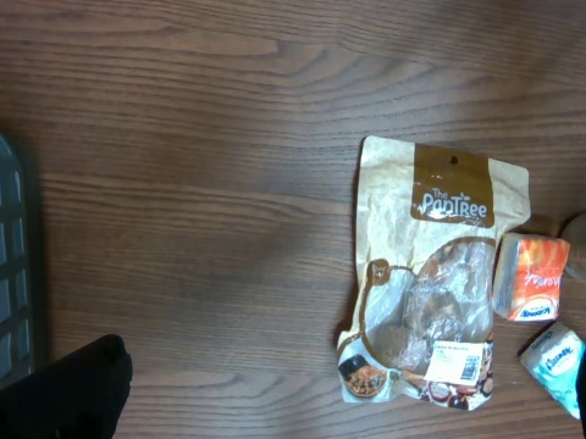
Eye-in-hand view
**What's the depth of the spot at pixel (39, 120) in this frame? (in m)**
0.324

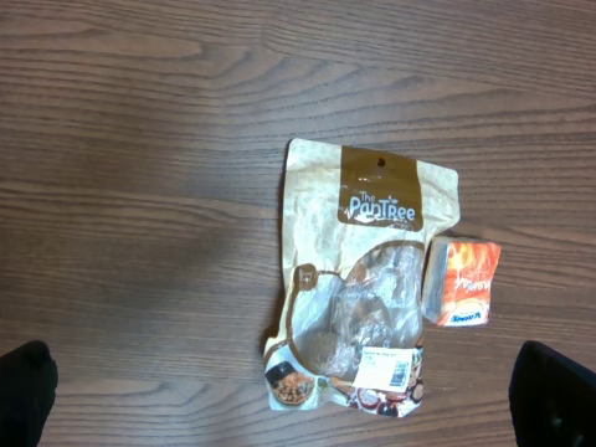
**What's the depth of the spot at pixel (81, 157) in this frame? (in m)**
0.302

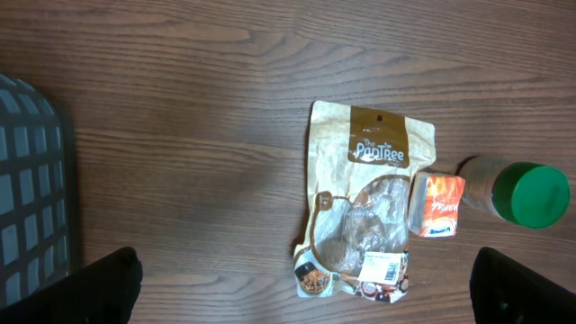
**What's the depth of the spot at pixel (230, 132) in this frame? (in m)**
0.328

